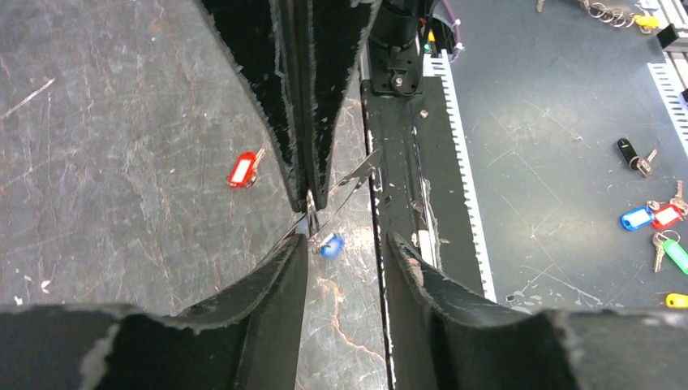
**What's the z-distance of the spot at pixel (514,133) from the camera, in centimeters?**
Somewhere near 47.1cm.

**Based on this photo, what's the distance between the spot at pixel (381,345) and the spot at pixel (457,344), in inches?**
Estimated: 13.3in.

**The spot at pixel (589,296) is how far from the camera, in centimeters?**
Maybe 40.5cm.

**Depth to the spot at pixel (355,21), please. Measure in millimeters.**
Looks like 74mm.

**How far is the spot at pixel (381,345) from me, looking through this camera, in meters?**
Depth: 0.360m.

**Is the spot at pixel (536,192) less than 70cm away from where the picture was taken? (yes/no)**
yes

